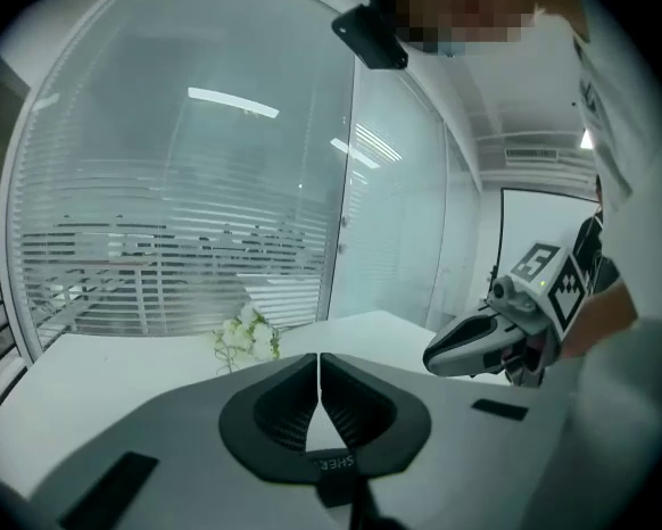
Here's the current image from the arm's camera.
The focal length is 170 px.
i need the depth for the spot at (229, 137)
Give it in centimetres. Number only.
35.0

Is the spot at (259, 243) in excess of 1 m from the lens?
no

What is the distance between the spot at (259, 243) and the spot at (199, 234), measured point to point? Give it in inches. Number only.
6.4

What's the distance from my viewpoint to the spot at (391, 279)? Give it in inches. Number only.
34.4

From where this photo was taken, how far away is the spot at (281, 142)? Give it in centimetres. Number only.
43.5

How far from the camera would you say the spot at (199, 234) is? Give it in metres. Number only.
0.361

